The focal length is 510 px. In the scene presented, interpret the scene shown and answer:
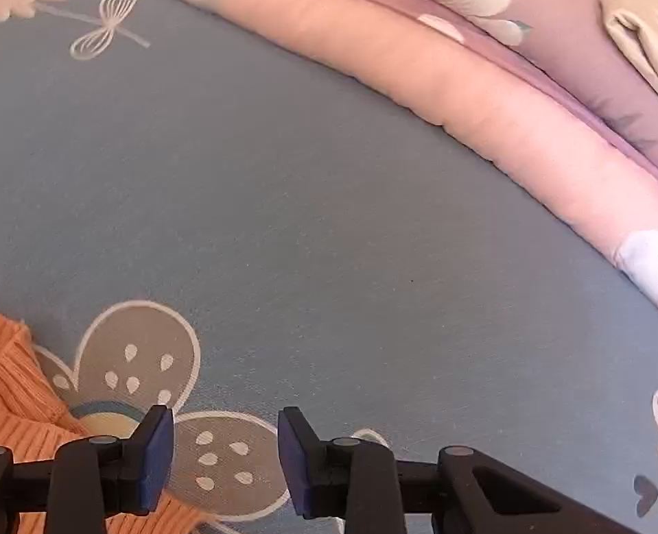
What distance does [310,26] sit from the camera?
0.418m

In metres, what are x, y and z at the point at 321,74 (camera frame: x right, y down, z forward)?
(-0.002, -0.176, 0.445)

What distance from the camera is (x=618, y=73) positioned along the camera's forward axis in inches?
14.13

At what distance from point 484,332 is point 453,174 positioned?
151 millimetres

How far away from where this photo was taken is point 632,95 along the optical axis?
364 millimetres

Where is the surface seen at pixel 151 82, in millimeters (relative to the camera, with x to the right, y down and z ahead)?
(-134, -148, 365)

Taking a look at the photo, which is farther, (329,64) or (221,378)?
(329,64)

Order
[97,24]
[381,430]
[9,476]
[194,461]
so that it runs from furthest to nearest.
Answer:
[97,24]
[381,430]
[194,461]
[9,476]

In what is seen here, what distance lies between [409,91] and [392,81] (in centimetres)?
1.7

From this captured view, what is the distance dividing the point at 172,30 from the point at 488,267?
0.338 metres

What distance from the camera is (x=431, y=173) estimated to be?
41.7 centimetres

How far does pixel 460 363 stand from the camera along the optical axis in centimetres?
32.0

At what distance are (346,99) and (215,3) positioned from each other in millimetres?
156

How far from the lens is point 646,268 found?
0.434 meters

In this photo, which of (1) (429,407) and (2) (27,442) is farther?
(1) (429,407)

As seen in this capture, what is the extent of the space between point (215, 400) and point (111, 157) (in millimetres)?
177

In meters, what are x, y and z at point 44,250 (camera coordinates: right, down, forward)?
(-0.159, -0.011, 0.257)

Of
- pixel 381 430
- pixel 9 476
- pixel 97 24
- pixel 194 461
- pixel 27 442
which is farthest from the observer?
pixel 97 24

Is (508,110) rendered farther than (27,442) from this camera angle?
Yes

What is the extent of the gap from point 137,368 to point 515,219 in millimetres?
334

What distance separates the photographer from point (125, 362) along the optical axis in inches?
9.55

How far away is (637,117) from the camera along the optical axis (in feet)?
1.231

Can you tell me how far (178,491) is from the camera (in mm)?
217
